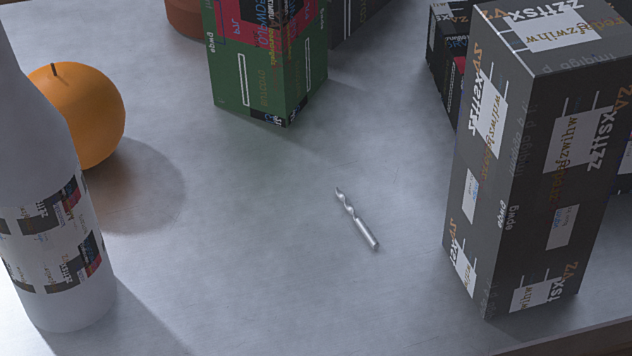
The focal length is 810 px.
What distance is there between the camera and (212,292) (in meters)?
0.533

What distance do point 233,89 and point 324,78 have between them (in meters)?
0.086

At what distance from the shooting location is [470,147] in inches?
18.56

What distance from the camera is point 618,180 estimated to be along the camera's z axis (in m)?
0.578

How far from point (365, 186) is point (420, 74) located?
14.7 cm

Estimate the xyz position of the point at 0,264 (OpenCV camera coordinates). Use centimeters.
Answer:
(-21.7, 5.9, 55.4)

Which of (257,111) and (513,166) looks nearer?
(513,166)

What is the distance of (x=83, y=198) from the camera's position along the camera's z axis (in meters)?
0.466

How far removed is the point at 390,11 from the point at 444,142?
191 millimetres

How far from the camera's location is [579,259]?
0.498m

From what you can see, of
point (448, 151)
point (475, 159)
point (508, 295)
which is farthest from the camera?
point (448, 151)

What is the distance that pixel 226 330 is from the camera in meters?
0.511

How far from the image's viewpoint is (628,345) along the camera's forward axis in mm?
1213

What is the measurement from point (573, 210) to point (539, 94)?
10.2 cm

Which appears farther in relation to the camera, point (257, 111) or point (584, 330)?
point (257, 111)

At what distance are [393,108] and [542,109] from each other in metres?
0.276

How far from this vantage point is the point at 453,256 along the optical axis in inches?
21.29

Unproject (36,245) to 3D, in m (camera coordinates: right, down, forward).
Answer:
(-0.158, 0.038, 0.455)

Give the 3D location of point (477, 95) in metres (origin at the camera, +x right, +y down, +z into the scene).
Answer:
(0.089, -0.046, 0.445)

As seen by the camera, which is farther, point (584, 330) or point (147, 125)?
point (147, 125)

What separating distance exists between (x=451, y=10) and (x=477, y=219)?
0.801ft

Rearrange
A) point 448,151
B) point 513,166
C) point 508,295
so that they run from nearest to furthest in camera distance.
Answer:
point 513,166 < point 508,295 < point 448,151

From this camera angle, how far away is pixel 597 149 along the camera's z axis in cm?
42.9
